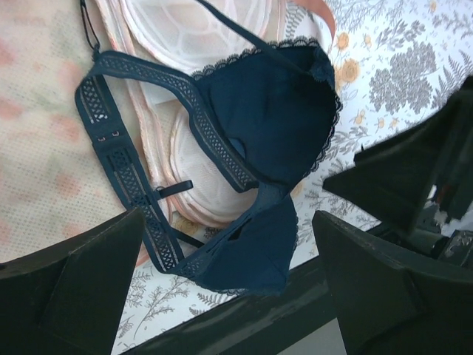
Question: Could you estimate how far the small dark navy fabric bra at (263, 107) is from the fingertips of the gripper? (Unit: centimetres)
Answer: 17.6 cm.

